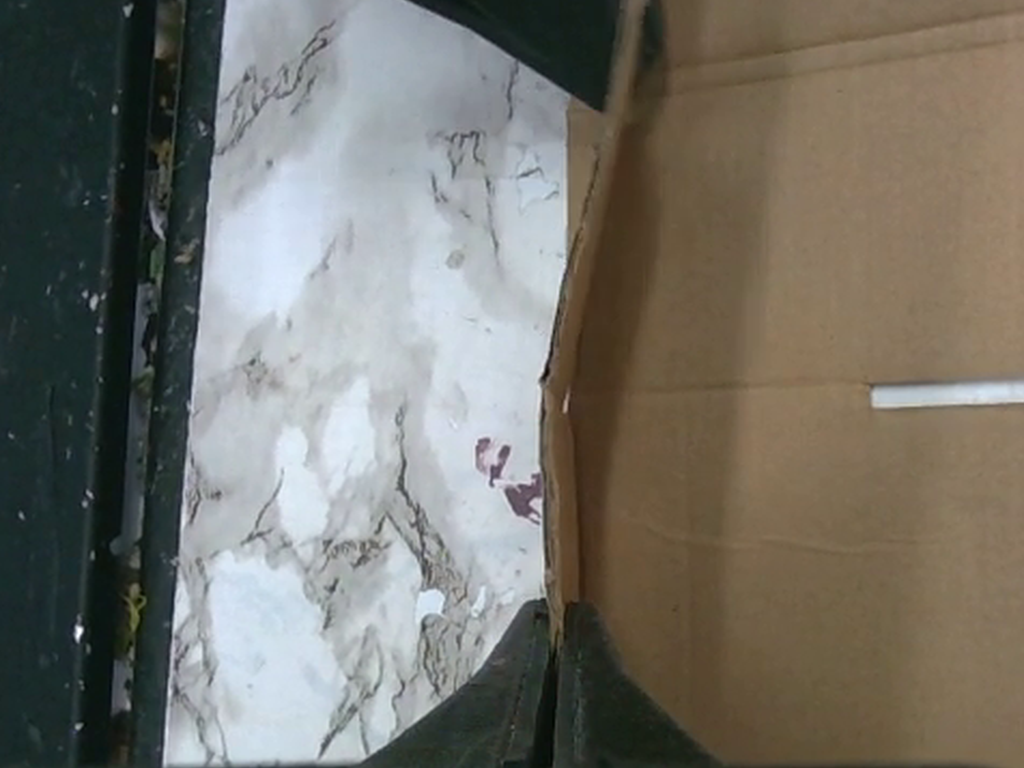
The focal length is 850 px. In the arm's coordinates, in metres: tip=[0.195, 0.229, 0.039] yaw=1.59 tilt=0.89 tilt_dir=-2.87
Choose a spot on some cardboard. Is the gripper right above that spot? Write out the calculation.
Cardboard: at (960, 183)
Going straight down, the gripper lands at: (611, 604)
Gap right in the image ≈ 0.069 m
Gap up in the image ≈ 0.078 m
Image right, in the arm's axes = (cos(yaw), sin(yaw)) = (cos(1.59), sin(1.59)) = (-0.019, 1.000)
Image up, in the arm's axes = (-sin(yaw), cos(yaw)) = (-1.000, -0.019)
Move = gap right × image right + gap up × image up = 0.069 × (-0.019, 1.000) + 0.078 × (-1.000, -0.019) = (-0.079, 0.068) m
Target = tip + move = (0.195, 0.229) + (-0.079, 0.068) = (0.116, 0.297) m
Distance to move = √((-0.079)² + 0.068²) = 0.104 m
Lined up (within 0.02 m)? 0.104 ≥ 0.02, so no
